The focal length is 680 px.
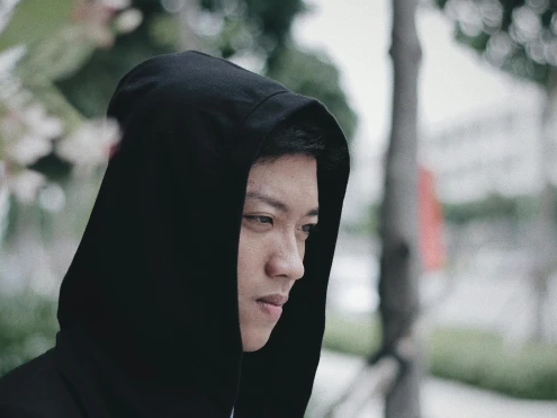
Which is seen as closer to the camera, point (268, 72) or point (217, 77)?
point (217, 77)

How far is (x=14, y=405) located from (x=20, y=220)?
1134cm

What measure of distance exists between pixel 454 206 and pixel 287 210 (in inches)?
1947

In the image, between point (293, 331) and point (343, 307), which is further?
point (343, 307)

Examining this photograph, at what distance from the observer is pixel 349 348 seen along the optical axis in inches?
397

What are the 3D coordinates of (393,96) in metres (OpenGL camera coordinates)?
(0.49, 0.48, -2.96)

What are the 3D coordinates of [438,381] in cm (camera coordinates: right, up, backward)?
(198, -213, -838)

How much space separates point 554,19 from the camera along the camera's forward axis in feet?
26.5

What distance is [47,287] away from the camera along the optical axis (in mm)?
8233

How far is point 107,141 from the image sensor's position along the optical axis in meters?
1.07

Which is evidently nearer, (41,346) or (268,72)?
(41,346)

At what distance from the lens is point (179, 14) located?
15.5 ft

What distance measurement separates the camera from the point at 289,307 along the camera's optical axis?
4.69ft

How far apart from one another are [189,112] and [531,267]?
9.84 meters

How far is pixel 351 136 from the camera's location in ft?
31.7

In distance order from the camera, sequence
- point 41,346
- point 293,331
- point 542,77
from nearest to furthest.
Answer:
point 293,331 < point 41,346 < point 542,77

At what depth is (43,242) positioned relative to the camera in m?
9.32

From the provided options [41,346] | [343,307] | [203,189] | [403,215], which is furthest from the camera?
[343,307]

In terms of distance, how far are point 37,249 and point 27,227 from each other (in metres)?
0.50

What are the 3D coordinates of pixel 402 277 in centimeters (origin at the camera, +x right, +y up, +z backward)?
(52, -29, -283)

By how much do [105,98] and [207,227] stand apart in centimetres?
810

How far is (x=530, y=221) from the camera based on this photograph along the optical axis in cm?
4116

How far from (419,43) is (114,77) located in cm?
647
